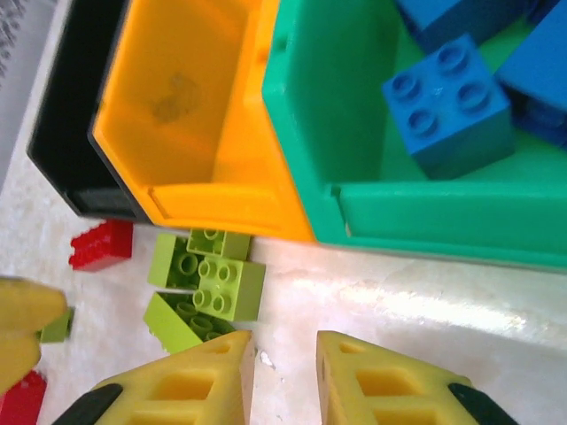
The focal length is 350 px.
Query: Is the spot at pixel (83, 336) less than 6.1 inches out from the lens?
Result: Nope.
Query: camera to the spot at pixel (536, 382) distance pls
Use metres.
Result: 0.116 metres.
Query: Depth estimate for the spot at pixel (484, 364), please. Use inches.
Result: 5.0 inches.
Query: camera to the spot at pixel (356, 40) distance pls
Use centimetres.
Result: 14.1 centimetres.
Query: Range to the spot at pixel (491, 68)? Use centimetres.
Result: 14.4 centimetres.
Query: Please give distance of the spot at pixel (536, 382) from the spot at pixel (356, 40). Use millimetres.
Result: 142 millimetres.
